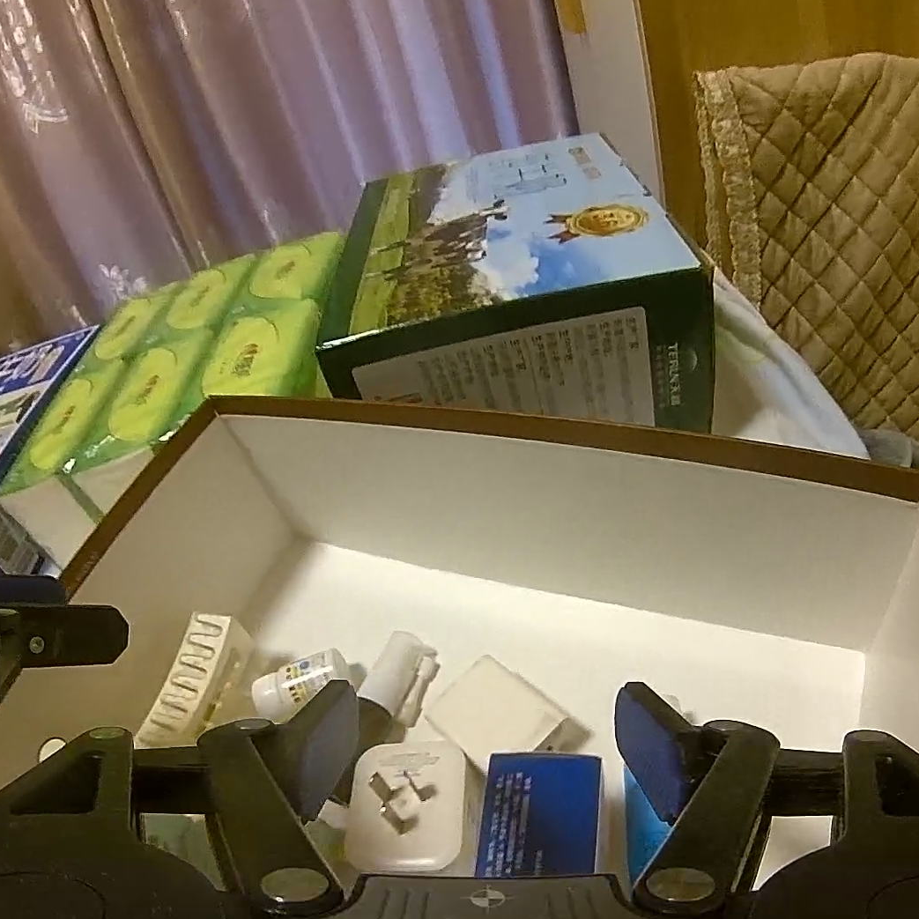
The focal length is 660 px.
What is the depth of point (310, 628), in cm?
35.6
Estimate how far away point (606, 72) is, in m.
0.586
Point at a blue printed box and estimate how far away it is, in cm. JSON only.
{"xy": [539, 828], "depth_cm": 19.6}
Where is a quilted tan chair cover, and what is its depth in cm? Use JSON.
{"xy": [907, 216], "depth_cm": 39.8}
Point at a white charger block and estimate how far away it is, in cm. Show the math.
Location: (490, 708)
Edge pixels: (467, 754), (531, 685)
Apparent size = sqrt((531 - 467)^2 + (754 - 685)^2) = 94 px
Real size ≈ 4.0 cm
Depth = focal length * real size / apparent size = 660 * 4.0 / 94 = 28.1 cm
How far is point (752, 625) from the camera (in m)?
0.288
